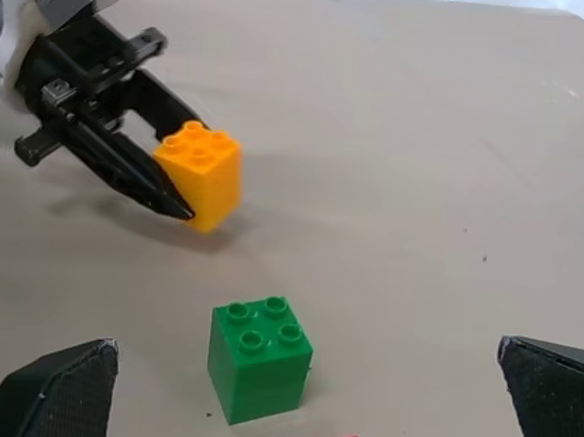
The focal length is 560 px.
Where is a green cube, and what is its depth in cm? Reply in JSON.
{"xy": [258, 353], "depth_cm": 19.6}
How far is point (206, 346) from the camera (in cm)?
24.0
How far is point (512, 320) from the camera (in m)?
0.274
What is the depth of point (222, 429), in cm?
21.1
